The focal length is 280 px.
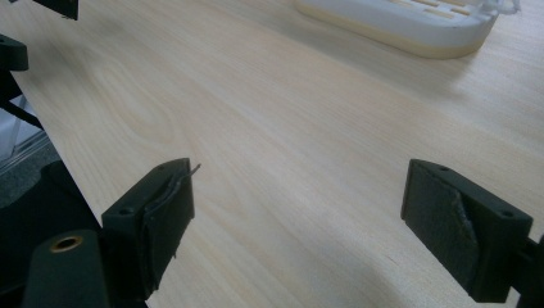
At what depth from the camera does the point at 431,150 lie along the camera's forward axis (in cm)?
15.9

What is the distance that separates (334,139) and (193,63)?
5.52 inches

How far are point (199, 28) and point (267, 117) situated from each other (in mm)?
137

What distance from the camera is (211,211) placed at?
15.8 cm

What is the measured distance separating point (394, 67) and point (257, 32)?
0.121 meters

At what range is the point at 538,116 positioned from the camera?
16.0cm

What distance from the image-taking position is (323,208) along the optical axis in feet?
0.490

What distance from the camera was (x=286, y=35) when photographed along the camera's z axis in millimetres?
238

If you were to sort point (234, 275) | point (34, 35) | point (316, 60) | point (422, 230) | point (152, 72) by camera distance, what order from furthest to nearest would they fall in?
point (34, 35) > point (152, 72) > point (316, 60) > point (234, 275) > point (422, 230)

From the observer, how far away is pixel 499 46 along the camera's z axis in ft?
0.639

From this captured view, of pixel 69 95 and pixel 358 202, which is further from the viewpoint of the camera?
pixel 69 95

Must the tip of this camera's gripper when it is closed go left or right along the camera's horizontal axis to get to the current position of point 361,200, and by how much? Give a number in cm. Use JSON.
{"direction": "right", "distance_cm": 3.9}

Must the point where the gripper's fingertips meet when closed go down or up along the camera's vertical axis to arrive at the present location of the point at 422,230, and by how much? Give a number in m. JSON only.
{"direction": "down", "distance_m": 0.018}

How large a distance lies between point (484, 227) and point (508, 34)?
8.15 inches

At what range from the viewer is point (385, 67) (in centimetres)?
20.0

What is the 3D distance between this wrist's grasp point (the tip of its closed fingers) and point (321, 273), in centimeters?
5.6

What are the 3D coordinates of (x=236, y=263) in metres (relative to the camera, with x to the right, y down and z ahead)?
(-0.018, 0.056, 0.141)

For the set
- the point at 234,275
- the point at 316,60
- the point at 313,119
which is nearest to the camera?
the point at 234,275

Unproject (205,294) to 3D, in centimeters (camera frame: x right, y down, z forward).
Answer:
(-3.2, 6.8, 13.5)

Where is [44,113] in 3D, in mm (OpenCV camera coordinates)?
(-189, -34, 230)

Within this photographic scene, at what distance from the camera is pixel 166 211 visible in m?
0.074

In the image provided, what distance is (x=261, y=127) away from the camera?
0.186 meters

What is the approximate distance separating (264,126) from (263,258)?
0.277ft

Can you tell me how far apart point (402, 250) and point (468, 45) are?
0.492 feet

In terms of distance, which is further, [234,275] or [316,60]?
[316,60]

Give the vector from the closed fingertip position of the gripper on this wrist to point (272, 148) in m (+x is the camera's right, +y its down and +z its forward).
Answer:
(-0.008, -0.010, 0.062)

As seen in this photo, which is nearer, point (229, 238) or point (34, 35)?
point (229, 238)
